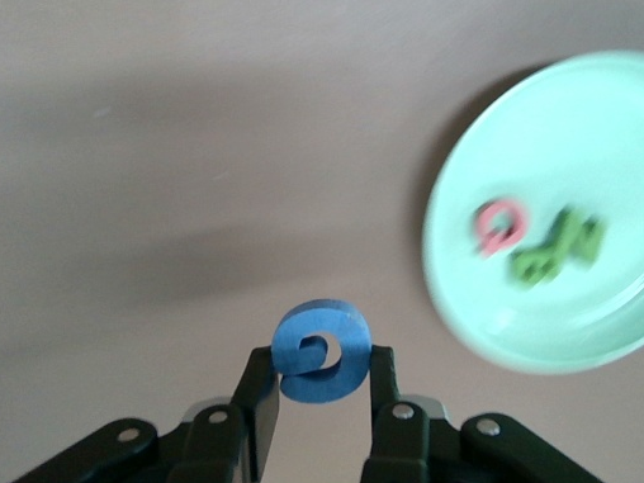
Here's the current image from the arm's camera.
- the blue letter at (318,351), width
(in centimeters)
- My estimate is 3.0 cm.
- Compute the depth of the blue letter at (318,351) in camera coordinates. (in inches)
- Maybe 5.9 in.
